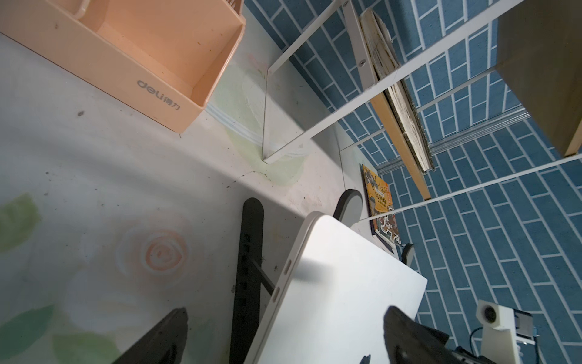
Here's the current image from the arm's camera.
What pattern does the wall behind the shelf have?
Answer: It has a blue brick pattern with pale lines between the bricks.
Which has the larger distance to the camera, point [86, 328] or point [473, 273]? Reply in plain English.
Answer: My answer is point [473, 273].
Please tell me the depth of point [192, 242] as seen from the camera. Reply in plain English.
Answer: It's roughly 17.7 centimetres from the lens.
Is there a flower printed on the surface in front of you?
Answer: Yes, a pale pink one
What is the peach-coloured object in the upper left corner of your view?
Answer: An open plastic box
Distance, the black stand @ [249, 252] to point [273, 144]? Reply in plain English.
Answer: Approximately 16.4 centimetres.
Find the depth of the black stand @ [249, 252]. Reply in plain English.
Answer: Looks like 21.1 centimetres.
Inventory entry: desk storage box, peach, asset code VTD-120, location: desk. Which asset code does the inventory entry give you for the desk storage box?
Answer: VTD-120
